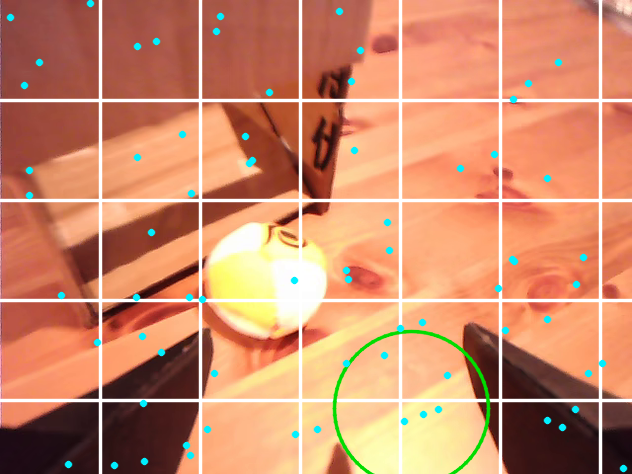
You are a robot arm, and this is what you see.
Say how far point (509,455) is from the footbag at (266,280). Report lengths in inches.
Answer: 4.8
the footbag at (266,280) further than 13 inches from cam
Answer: no
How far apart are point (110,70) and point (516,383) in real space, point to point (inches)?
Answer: 5.7
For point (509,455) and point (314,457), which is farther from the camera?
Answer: point (314,457)
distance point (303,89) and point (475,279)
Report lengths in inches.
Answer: 5.9
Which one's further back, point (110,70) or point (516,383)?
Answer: point (110,70)
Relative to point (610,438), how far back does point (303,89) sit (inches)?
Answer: 7.0
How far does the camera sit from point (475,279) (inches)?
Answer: 10.5
